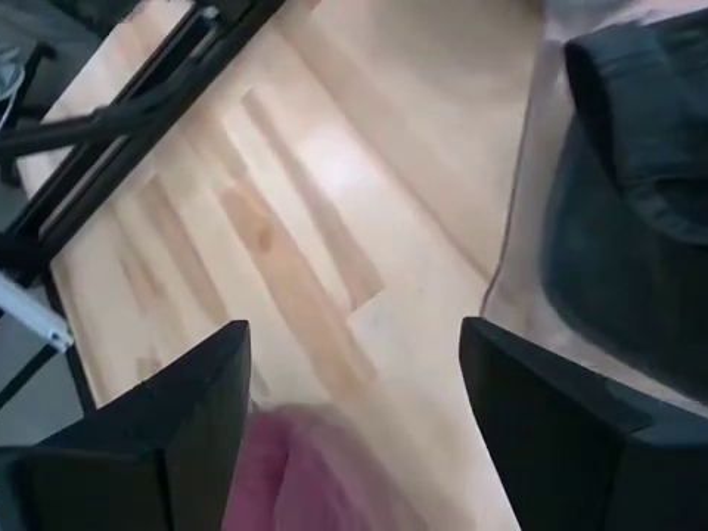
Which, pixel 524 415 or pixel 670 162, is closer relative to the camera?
pixel 524 415

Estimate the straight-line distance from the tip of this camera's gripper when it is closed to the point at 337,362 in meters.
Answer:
0.263

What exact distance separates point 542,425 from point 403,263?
0.281m

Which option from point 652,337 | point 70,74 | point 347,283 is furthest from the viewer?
point 70,74

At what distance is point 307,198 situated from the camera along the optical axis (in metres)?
0.402

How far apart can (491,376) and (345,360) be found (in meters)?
0.277

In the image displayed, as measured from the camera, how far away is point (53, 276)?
0.533 metres

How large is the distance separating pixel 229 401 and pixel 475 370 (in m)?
0.050

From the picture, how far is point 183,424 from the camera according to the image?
0.063 meters

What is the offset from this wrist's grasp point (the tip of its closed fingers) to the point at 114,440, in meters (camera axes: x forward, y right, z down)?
(-0.053, -0.032, 0.003)

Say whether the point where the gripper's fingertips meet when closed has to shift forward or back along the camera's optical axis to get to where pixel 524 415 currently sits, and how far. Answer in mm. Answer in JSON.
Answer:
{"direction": "back", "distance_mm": 27}

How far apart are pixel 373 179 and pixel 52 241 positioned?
39.2cm

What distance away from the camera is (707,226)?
0.828 feet

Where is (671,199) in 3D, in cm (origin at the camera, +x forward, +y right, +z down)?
(26.8, 16.9, -3.5)

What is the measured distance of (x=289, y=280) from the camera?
396 millimetres

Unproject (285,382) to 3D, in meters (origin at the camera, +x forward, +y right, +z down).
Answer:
(0.382, -0.055, 0.094)

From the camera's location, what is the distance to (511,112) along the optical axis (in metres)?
0.342

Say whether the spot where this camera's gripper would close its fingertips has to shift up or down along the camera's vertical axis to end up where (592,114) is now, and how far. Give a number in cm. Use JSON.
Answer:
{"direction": "up", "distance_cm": 10.4}

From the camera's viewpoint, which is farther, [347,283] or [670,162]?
[347,283]

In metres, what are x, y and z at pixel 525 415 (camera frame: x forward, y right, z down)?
(0.082, 0.028, 0.025)

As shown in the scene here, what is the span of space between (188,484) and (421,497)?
294mm

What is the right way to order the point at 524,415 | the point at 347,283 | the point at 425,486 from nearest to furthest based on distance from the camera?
1. the point at 524,415
2. the point at 425,486
3. the point at 347,283

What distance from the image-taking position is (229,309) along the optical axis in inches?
16.45

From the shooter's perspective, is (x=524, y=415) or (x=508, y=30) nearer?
(x=524, y=415)

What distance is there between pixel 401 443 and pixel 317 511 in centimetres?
14.8

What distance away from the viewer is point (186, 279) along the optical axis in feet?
1.459

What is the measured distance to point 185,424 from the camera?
64 millimetres
